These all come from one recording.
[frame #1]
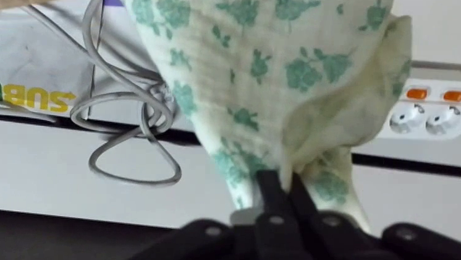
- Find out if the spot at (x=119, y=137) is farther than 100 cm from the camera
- Nope
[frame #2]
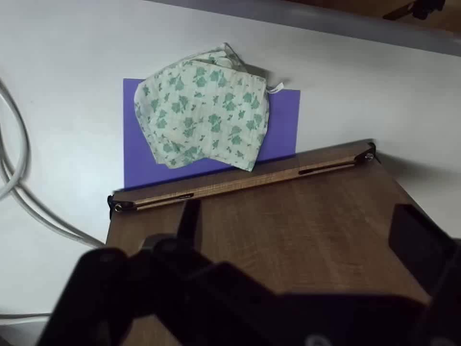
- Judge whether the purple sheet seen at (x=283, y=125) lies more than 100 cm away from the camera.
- Nope
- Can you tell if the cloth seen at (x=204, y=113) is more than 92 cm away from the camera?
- Nope
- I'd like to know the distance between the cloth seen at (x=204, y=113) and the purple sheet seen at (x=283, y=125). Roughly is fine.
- Looks like 13 cm.
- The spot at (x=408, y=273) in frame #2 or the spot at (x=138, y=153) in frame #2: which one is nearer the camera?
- That's the spot at (x=408, y=273) in frame #2.
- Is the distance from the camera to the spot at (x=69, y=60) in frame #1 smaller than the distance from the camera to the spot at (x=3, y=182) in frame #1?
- Yep
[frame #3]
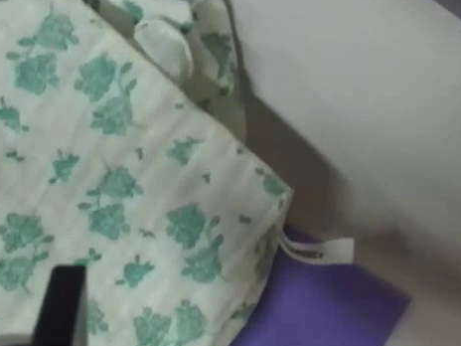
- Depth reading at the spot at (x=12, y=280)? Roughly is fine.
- I'd estimate 24 cm.
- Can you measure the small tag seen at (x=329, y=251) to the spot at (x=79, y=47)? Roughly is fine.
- They're about 10 cm apart.
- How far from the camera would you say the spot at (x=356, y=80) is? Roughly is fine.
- 26 cm from the camera.
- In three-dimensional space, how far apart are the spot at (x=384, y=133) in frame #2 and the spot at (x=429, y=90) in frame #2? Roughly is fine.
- 9 cm
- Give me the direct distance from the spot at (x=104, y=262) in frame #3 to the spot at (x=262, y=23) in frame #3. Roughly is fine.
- Roughly 10 cm in a straight line.
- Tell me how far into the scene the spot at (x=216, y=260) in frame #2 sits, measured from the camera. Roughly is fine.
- Looks like 41 cm.
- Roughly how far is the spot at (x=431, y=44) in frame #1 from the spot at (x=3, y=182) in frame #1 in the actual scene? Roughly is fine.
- I get 56 cm.
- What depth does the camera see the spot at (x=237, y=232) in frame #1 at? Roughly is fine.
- Close to 13 cm.
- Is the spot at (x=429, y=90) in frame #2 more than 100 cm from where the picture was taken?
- Nope
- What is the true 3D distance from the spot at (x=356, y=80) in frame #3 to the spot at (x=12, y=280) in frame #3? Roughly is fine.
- Straight line: 14 cm.
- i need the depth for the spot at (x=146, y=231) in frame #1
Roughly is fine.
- Roughly 67 cm from the viewpoint.
